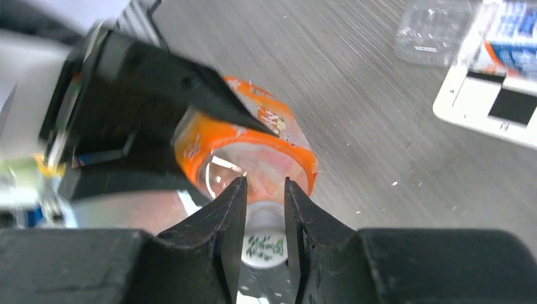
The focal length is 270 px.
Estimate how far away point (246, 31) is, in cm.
48.8
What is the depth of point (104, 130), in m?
0.16
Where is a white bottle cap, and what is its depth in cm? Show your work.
Location: (263, 243)
Endpoints: (264, 201), (264, 268)
Apparent size = 268 − 201 = 67 px
Real size ≈ 3.5 cm
Distance = focal length × real size / apparent size = 270 × 3.5 / 67 = 14.1 cm
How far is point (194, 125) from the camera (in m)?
0.19
